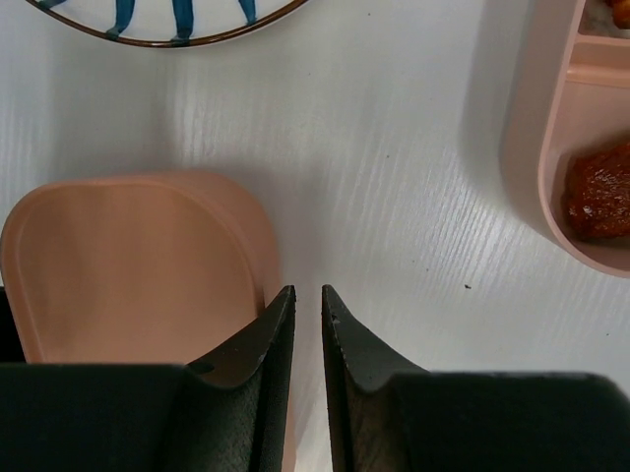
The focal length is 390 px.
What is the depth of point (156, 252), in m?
0.14
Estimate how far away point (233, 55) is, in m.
0.16
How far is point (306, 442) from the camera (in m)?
0.21
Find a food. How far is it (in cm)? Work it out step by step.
Position in the image: (598, 179)
Endpoints: (596, 153), (596, 238)
Apparent size = 238 - 153 = 85 px
True size ≈ 3.2 cm
Depth = focal length × true size / apparent size = 390 × 3.2 / 85 = 14.7 cm
